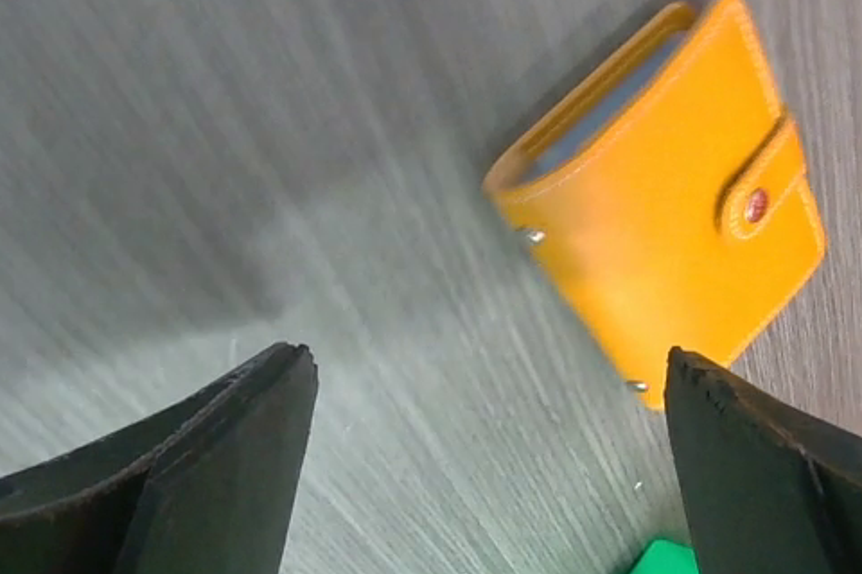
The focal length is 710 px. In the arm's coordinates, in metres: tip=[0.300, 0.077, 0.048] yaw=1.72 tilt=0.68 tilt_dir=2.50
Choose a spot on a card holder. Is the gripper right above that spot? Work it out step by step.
Card holder: pixel (658, 198)
Spot straight below the gripper: (417, 301)
Error right in the picture ~ 0.054 m
Error up in the picture ~ 0.025 m
Picture right, in the arm's axes = (cos(yaw), sin(yaw)) = (cos(1.72), sin(1.72)) = (-0.149, 0.989)
Picture up, in the arm's axes = (-sin(yaw), cos(yaw)) = (-0.989, -0.149)
Move = error right * picture right + error up * picture up = 0.054 * (-0.149, 0.989) + 0.025 * (-0.989, -0.149) = (-0.033, 0.050) m
Goal = tip + move = (0.300, 0.077) + (-0.033, 0.050) = (0.267, 0.127) m
Length of the move = sqrt((-0.033)**2 + 0.050**2) = 0.060 m
Lined up (within 0.02 m)? 0.060 >= 0.02, so no
